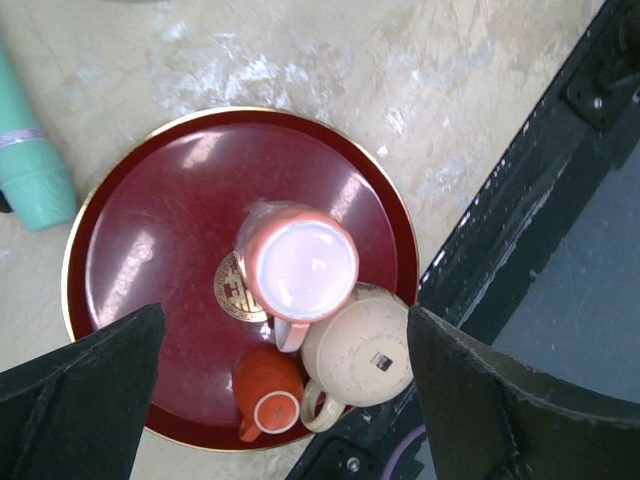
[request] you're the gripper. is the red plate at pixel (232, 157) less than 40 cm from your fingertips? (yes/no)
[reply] yes
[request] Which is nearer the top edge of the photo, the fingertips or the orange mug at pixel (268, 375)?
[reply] the fingertips
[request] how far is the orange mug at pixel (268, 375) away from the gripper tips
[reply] approx. 23.3 cm
